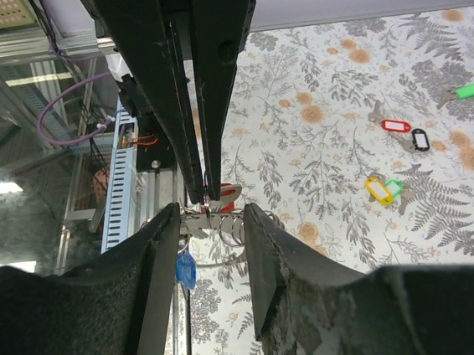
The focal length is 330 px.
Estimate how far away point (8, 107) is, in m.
0.68
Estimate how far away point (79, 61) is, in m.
0.74
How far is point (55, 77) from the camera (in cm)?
71.3
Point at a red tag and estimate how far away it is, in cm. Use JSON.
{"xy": [392, 126], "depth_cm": 56.1}
